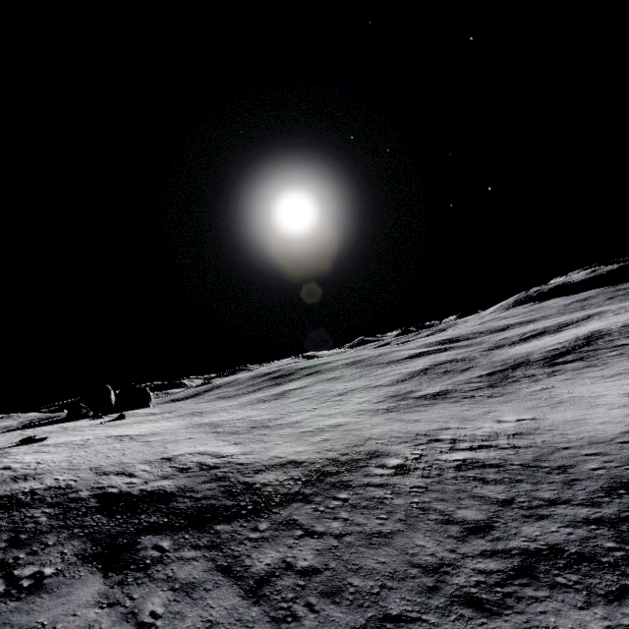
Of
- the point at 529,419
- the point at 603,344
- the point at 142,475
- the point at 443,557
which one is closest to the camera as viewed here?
the point at 443,557

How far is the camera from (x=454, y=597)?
9.20 m

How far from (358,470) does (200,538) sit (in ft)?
29.1

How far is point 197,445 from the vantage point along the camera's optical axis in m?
28.5

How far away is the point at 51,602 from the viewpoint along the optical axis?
38.2 ft

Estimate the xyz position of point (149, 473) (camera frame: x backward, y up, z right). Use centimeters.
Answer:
(-2255, -1138, -1180)

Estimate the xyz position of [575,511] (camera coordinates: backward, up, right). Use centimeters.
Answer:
(-1129, -707, 937)

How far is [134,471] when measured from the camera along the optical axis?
2302 cm

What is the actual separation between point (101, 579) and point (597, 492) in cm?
1969

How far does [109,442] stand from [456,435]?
3315cm

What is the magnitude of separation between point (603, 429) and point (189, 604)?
20652mm

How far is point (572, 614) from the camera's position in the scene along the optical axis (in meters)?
7.95

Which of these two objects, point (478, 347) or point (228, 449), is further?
point (478, 347)

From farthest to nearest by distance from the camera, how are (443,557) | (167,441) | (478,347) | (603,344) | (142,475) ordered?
(478,347)
(603,344)
(167,441)
(142,475)
(443,557)

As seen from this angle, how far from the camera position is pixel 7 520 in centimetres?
1711

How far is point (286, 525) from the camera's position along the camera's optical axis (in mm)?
14453

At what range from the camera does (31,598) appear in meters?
11.9

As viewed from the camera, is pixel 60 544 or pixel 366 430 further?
pixel 366 430

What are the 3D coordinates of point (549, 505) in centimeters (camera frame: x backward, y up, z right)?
(-1191, -724, 892)

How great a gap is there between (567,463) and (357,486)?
9832mm

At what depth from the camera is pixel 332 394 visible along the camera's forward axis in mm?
47281

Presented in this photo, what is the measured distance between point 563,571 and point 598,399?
16.6 m

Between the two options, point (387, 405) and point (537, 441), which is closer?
point (537, 441)
